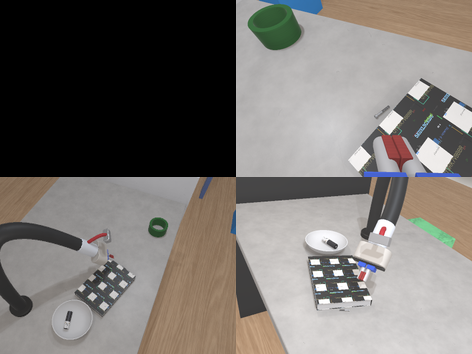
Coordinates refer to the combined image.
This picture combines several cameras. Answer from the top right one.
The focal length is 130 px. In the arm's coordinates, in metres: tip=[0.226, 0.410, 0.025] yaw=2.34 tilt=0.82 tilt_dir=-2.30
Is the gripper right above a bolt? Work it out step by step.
Bolt: at (381, 112)
Going straight down, the gripper lands at: (381, 149)
Offset right in the picture ≈ 0.008 m
Offset up in the picture ≈ 0.055 m
Picture right, in the arm's axes = (cos(yaw), sin(yaw)) = (cos(2.34), sin(2.34)) = (-0.696, 0.718)
Picture up, in the arm's axes = (-sin(yaw), cos(yaw)) = (-0.718, -0.696)
Move = offset right * picture right + offset up * picture up = 0.008 * (-0.696, 0.718) + 0.055 * (-0.718, -0.696) = (-0.045, -0.033) m
Target = tip + move = (0.226, 0.410) + (-0.045, -0.033) = (0.181, 0.377) m
Distance to move = sqrt((-0.045)^2 + (-0.033)^2) = 0.056 m
Lined up (within 0.02 m)? 0.056 >= 0.02, so no
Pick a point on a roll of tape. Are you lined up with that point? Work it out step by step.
Roll of tape: at (278, 32)
Going straight down, the gripper lands at: (381, 149)
Offset right in the picture ≈ -0.189 m
Offset up in the picture ≈ 0.222 m
Picture right, in the arm's axes = (cos(yaw), sin(yaw)) = (cos(2.34), sin(2.34)) = (-0.696, 0.718)
Picture up, in the arm's axes = (-sin(yaw), cos(yaw)) = (-0.718, -0.696)
Move = offset right * picture right + offset up * picture up = -0.189 * (-0.696, 0.718) + 0.222 * (-0.718, -0.696) = (-0.028, -0.290) m
Target = tip + move = (0.226, 0.410) + (-0.028, -0.290) = (0.198, 0.120) m
Distance to move = sqrt((-0.028)^2 + (-0.290)^2) = 0.291 m
Lined up (within 0.02 m)? 0.291 >= 0.02, so no
